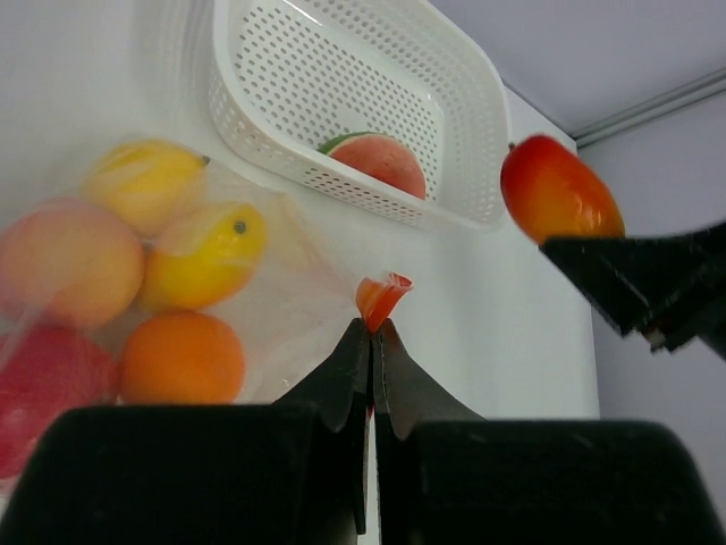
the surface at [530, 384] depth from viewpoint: 609 mm
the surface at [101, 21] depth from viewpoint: 337 mm
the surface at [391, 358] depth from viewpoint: 106 mm
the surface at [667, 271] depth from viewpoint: 252 mm
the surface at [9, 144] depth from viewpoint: 287 mm
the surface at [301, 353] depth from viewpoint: 383 mm
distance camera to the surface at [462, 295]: 552 mm
